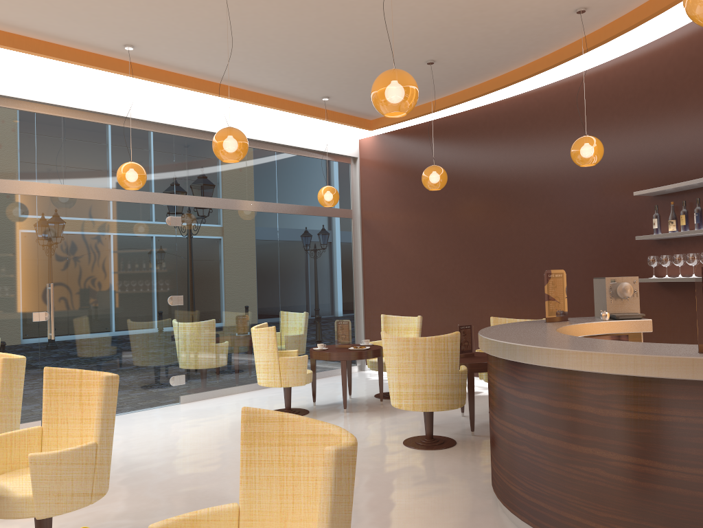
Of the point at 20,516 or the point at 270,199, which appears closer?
the point at 20,516

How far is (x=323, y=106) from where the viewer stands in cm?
880

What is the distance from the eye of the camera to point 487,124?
8221 millimetres

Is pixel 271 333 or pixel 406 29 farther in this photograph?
pixel 271 333

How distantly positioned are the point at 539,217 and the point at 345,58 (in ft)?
10.0

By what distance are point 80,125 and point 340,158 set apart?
4.12 m

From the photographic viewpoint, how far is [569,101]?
7180mm

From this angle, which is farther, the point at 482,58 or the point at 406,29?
the point at 482,58

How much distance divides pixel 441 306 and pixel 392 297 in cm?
96

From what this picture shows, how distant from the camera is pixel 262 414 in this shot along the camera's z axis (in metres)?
2.26

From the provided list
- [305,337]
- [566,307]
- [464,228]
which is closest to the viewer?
[566,307]

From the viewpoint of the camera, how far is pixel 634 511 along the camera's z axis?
2.84m

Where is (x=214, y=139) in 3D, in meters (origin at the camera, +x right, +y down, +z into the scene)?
(-1.12, -1.01, 4.97)

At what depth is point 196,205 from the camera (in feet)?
26.0

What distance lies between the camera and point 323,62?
7.01 m

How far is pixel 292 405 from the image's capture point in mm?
7318

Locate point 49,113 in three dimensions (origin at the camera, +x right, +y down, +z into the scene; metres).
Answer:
(-3.31, -1.64, 6.66)

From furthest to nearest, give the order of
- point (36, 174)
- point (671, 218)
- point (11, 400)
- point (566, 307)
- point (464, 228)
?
point (464, 228) > point (36, 174) > point (671, 218) > point (566, 307) > point (11, 400)

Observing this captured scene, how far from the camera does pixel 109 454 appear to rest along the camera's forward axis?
3.34m

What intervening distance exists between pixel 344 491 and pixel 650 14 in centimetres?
567

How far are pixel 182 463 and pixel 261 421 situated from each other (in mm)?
3232

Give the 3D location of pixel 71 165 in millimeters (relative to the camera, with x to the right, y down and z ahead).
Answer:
(-3134, -1104, 6820)

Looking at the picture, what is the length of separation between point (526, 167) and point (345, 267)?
3.37 metres
